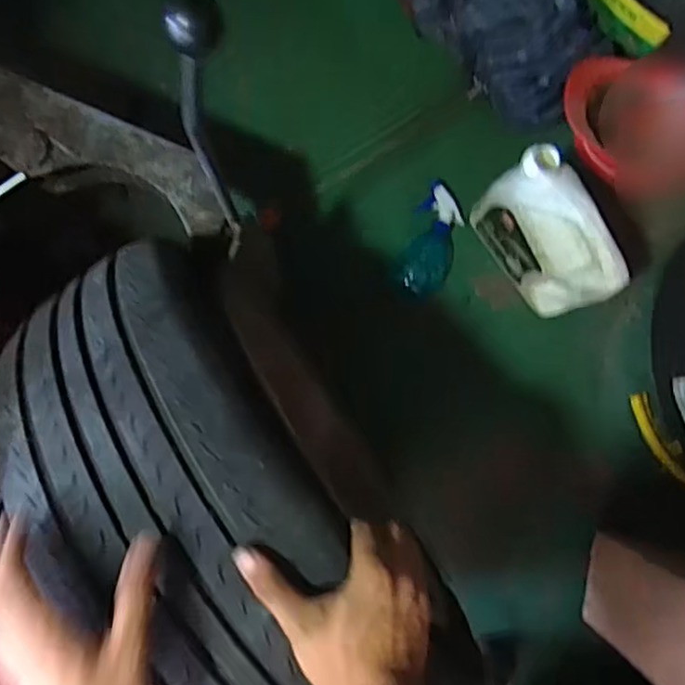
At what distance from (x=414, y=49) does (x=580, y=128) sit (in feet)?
1.091

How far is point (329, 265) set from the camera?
1128 millimetres

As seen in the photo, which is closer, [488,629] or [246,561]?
[246,561]

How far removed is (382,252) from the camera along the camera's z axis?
1113mm

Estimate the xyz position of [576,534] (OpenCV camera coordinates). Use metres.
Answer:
(0.392, 0.320, 1.097)

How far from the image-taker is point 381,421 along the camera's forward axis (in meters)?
1.123

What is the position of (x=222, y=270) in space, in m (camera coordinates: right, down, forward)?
(-0.136, -0.082, 0.741)

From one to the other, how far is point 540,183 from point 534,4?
0.327m

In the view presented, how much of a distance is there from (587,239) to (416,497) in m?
0.519

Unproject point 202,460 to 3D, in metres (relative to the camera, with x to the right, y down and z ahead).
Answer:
(-0.103, 0.087, 0.488)

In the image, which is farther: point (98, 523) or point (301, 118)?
point (301, 118)

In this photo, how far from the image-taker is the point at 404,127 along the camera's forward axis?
1.113m

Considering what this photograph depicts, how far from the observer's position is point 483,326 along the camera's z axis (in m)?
1.110

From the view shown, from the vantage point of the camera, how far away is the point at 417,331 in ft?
3.669

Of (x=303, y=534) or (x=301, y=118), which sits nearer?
(x=303, y=534)

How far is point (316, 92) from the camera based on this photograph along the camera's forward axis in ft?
3.772

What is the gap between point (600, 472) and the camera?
1100mm

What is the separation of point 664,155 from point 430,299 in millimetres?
434

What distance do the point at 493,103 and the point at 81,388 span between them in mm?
836

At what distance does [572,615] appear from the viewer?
107.1 centimetres

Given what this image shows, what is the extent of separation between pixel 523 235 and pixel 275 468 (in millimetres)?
573
